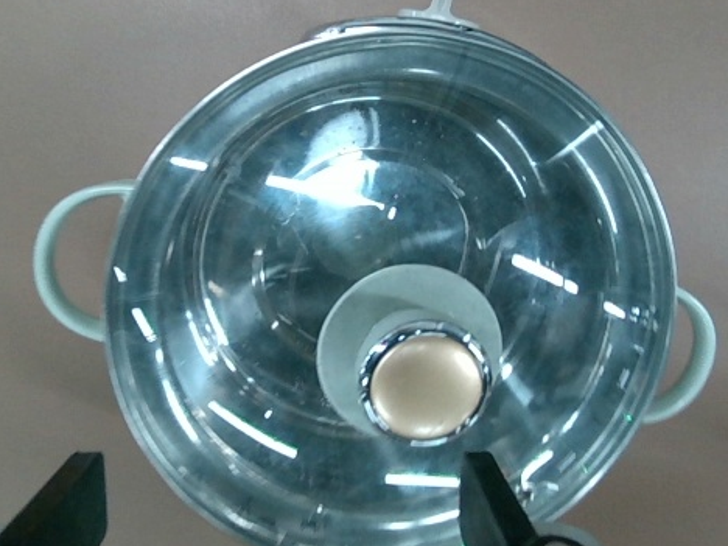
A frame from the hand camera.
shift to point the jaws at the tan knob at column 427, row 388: 4.4 cm right, then 1.1 cm up
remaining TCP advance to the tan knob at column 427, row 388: 3.0 cm
